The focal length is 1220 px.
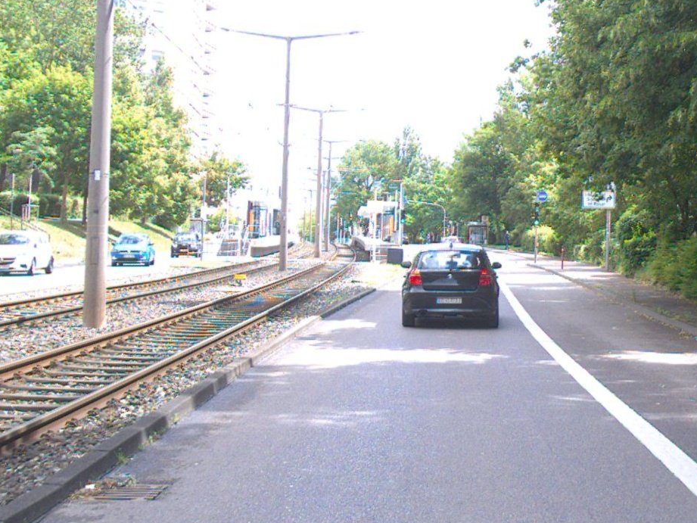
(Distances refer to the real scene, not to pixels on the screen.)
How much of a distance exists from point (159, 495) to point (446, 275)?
13144 mm

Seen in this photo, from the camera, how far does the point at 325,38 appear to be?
54837 millimetres

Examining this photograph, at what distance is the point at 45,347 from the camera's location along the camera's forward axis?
680 inches

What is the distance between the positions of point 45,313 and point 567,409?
610 inches

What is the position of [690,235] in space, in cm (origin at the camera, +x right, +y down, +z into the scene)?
(1048, -76, 3668)

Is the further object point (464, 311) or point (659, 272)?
point (659, 272)

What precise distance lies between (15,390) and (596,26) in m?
13.0

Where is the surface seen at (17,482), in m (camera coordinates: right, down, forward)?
(-2.02, 1.29, 7.78)

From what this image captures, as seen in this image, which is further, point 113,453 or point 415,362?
point 415,362

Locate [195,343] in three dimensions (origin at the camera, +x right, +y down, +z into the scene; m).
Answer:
(-2.29, 1.18, 18.81)

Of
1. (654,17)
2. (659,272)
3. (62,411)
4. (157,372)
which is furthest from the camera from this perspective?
(659,272)

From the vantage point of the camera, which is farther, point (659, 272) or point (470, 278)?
point (659, 272)

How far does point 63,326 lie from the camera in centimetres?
2095

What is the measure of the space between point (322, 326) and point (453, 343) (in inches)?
155

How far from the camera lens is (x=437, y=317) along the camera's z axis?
20465 millimetres

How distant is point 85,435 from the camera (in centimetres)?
980

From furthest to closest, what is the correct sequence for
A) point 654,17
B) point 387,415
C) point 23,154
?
1. point 23,154
2. point 654,17
3. point 387,415

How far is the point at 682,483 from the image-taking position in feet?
25.3

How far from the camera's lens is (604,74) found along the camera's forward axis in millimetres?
19761

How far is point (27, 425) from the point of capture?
35.6ft

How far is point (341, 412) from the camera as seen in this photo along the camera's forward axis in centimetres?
1098

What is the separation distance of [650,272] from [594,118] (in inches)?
819

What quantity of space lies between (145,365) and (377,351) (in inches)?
123
